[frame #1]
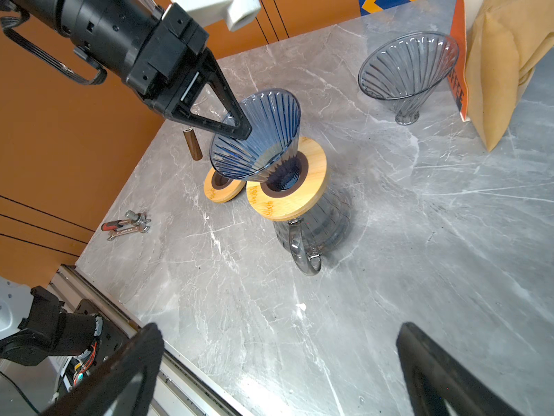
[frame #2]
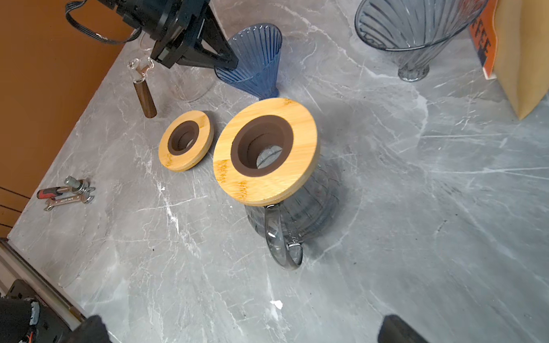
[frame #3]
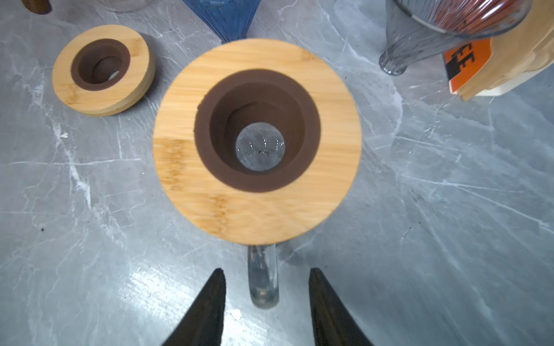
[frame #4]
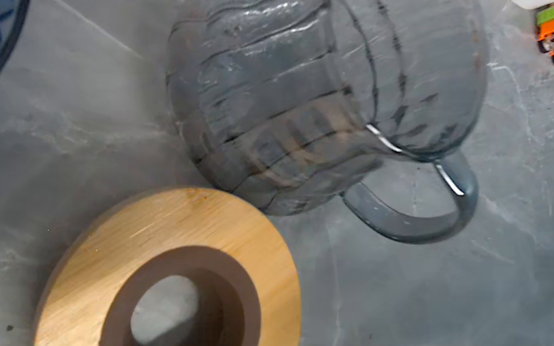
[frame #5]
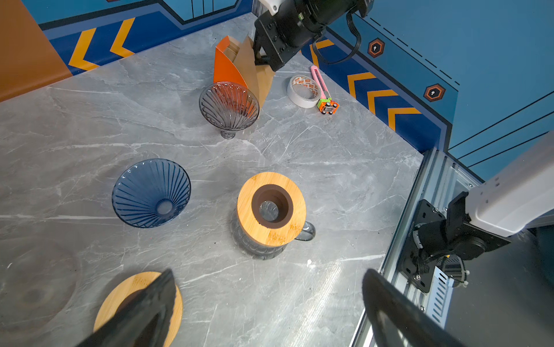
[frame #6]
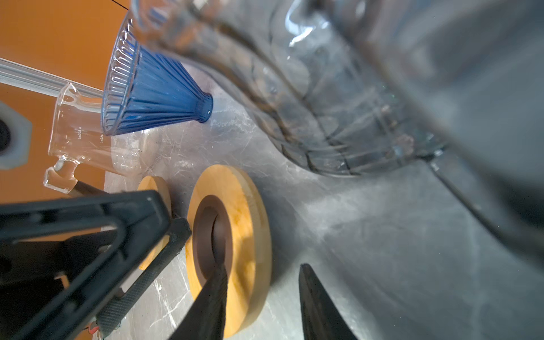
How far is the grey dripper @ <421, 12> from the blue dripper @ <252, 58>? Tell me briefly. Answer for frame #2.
Somewhere around 206 mm.
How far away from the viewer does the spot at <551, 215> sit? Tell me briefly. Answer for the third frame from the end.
Depth: 370 mm.
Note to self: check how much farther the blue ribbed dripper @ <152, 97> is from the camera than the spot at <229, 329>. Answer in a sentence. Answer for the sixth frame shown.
The blue ribbed dripper @ <152, 97> is 35 mm farther back.
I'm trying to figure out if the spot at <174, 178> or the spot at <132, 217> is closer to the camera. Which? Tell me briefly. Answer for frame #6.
Should be the spot at <132, 217>.
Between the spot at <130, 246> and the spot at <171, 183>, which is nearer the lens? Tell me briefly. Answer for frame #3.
Looks like the spot at <171, 183>.
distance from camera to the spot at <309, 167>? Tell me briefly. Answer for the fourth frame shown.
160 mm, roughly.
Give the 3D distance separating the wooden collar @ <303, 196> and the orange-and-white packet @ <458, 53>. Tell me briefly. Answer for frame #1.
Around 230 mm, point to point.
